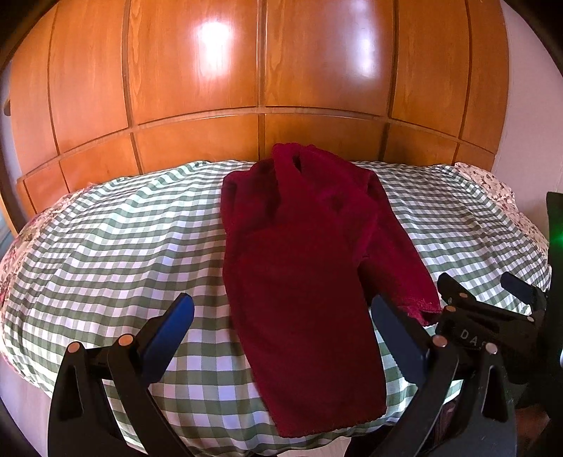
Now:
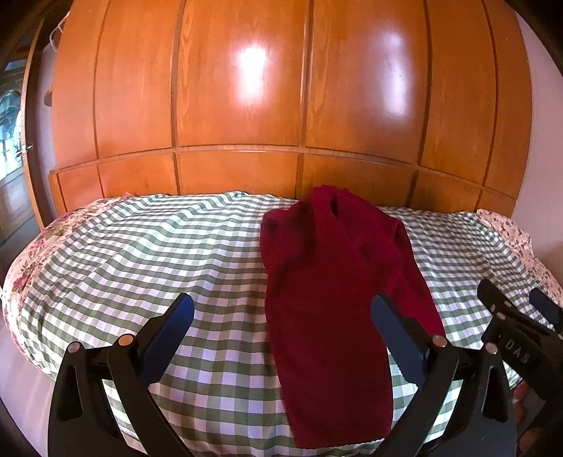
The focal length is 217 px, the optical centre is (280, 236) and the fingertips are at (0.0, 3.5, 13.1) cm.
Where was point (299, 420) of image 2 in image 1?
[278, 405]
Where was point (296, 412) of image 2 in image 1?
[273, 396]
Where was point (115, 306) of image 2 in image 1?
[80, 299]
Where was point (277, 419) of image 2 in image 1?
[252, 405]
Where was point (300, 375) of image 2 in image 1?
[272, 352]
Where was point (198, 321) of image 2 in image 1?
[159, 301]
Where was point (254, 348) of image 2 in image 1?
[218, 325]
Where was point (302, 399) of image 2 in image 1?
[279, 381]
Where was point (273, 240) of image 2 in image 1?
[234, 204]
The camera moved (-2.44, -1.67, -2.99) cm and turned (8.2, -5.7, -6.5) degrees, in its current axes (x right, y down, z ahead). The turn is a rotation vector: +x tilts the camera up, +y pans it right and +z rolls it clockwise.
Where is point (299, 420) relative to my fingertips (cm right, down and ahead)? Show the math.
Match in image 1: (278, 405)
Lens distortion: too large to triangulate
Depth by eye ≈ 14.3 cm
Right of the camera ≈ 1.7 cm
Down from the camera ≈ 16.8 cm
From the fingertips = (right, down, depth) - fingertips = (1.7, 16.8, 14.3) - (0.0, 3.5, 13.1) = (1.7, 13.3, 1.2) cm
Is that point where the fingertips would close? no
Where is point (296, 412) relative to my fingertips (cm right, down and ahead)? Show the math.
Match in image 1: (273, 396)
Lens distortion: too large to triangulate
Depth by eye ≈ 15.0 cm
Right of the camera ≈ 1.4 cm
Down from the camera ≈ 16.2 cm
From the fingertips = (right, down, depth) - fingertips = (1.4, 16.2, 15.0) - (0.0, 3.5, 13.1) = (1.4, 12.7, 1.9) cm
Is that point where the fingertips would close? no
